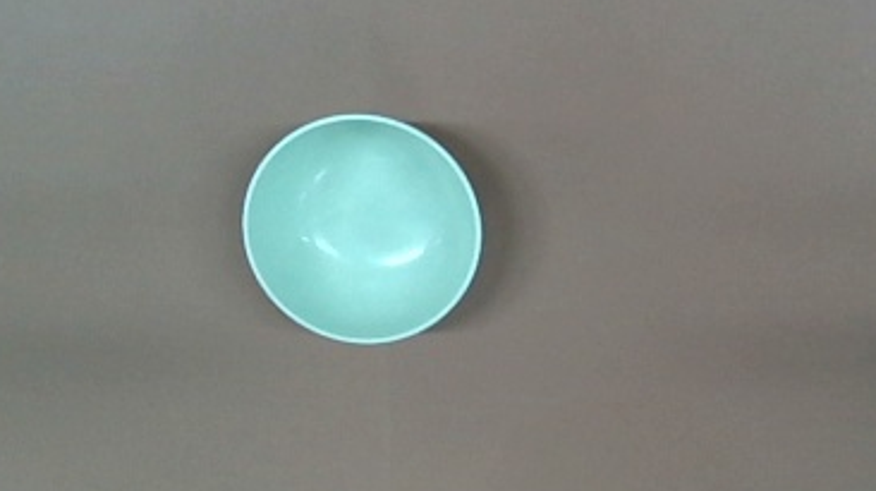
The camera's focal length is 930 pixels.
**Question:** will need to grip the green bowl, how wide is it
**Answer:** Roughly 13.9 cm.

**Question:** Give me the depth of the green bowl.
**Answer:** Roughly 58.6 cm.

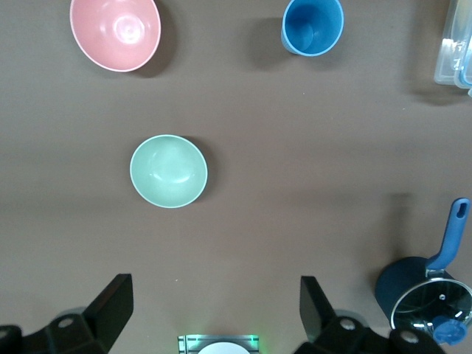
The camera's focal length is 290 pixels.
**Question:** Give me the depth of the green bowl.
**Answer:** Roughly 55.7 cm.

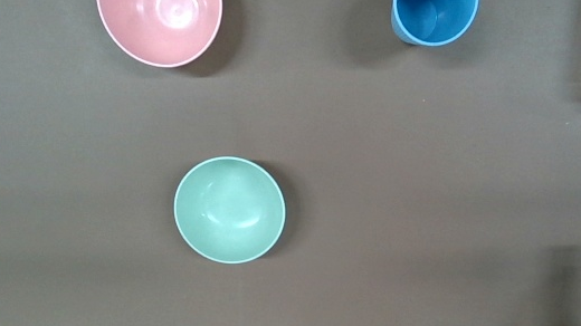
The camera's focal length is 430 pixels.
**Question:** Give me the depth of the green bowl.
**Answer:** Roughly 58.6 cm.

